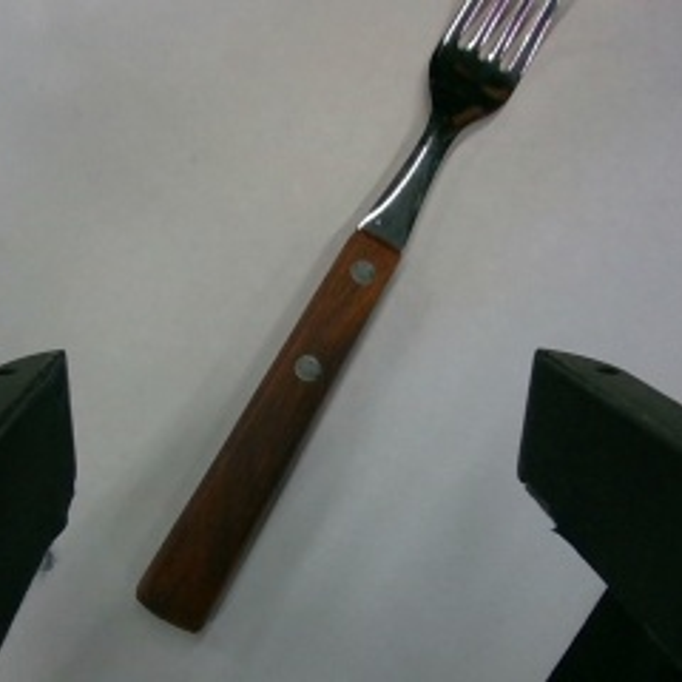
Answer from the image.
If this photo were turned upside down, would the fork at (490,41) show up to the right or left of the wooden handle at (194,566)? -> Left.
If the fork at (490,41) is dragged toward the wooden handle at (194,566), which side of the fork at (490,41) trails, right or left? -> Right.
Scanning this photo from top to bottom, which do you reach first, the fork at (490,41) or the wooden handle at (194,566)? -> The fork.
